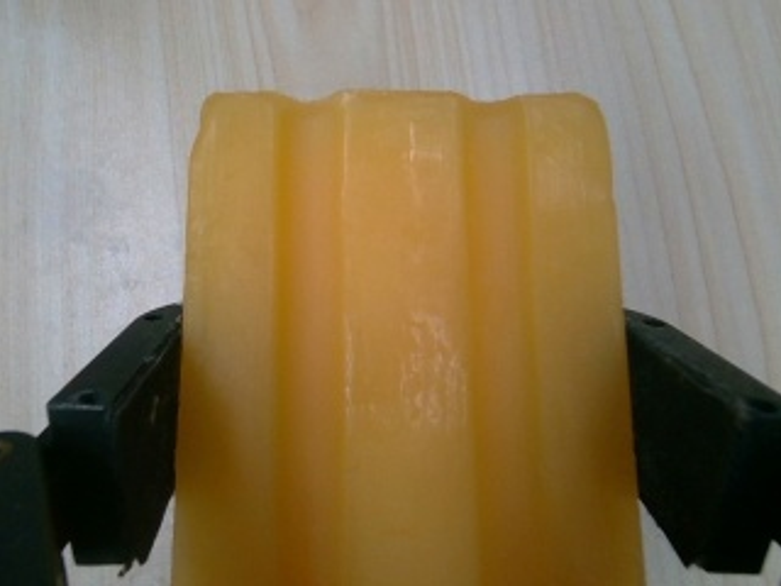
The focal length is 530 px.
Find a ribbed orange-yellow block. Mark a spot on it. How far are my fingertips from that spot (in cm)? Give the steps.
Where the fingertips would meet: at (382, 323), depth ~ 11.2 cm
Ribbed orange-yellow block: at (403, 450), depth ~ 7.2 cm
Forward = object depth - fingertip depth = 7.2 - 11.2 = -4.0 cm
Right of the fingertips ~ 0.0 cm
Down from the fingertips ~ 1.5 cm
Distance = sqrt(forward**2 + right**2 + down**2) = sqrt((-4.0)**2 + 0.0**2 + 1.5**2) = 4.3 cm
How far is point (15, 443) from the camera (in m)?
0.065
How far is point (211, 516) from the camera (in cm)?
7.5
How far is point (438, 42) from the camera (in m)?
0.186
